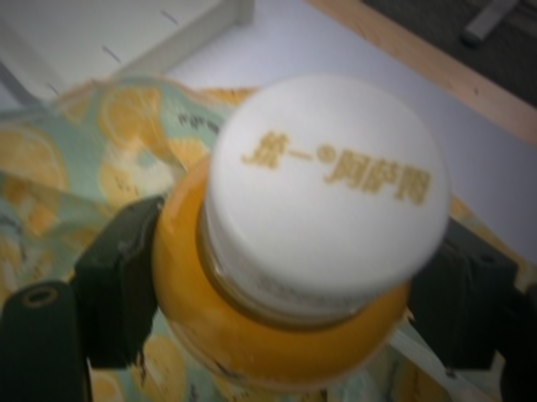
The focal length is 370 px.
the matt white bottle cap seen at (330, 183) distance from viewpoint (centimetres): 5.3
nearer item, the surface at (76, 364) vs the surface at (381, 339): surface at (76, 364)
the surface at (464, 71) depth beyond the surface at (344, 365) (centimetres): 27.3
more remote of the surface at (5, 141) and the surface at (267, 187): surface at (5, 141)
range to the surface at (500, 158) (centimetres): 29.0
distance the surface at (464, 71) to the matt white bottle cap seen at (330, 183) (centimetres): 36.1
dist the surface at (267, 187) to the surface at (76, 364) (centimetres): 3.7
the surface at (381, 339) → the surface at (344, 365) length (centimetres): 1.1
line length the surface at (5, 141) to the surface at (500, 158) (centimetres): 32.5
